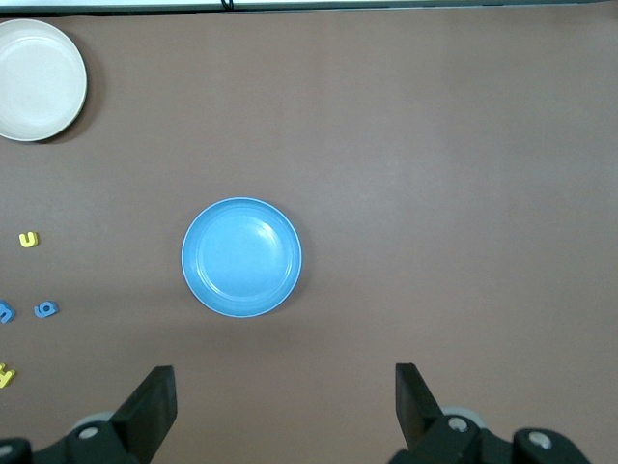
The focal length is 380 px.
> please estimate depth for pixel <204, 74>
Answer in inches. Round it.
25 in.
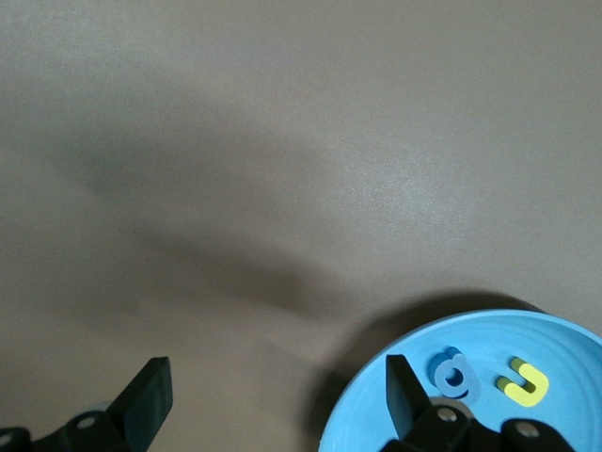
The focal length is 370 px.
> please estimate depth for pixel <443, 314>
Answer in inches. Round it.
9 in.
